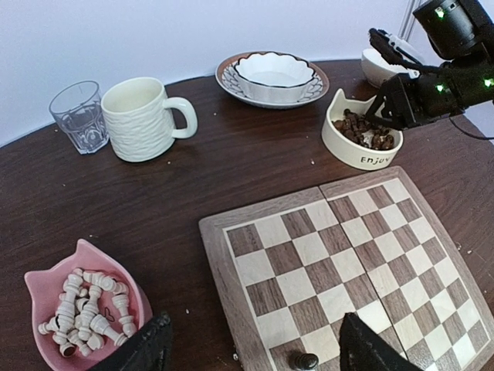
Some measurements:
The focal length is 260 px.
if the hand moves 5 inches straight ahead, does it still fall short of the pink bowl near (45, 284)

nope

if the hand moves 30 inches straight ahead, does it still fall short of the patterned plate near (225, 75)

nope

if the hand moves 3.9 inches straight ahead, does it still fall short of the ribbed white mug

yep

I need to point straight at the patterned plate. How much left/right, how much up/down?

2.2 inches left, 4.0 inches up

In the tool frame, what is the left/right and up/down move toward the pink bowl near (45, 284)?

8.3 inches left, 2.9 inches down

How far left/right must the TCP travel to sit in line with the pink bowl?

8.3 inches left

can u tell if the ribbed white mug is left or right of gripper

left

